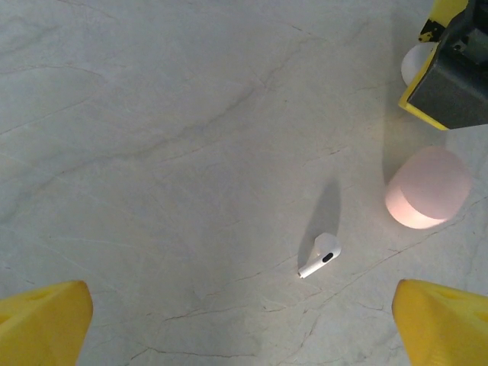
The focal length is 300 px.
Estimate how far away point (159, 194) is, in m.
0.192
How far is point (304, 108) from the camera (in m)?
0.227
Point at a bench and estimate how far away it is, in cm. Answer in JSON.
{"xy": [153, 152], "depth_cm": 20.1}
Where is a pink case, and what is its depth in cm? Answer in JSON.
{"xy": [427, 187], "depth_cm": 18.9}
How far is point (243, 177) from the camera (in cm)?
20.3
